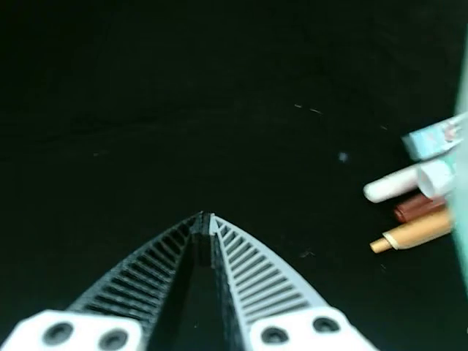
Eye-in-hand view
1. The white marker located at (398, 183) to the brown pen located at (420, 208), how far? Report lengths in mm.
19 mm.
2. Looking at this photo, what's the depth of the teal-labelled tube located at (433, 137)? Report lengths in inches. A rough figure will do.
8 in.
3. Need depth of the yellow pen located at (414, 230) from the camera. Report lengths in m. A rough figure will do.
0.20 m.
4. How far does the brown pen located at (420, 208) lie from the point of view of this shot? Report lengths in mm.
205 mm.
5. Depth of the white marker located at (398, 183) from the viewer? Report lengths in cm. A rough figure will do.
21 cm.
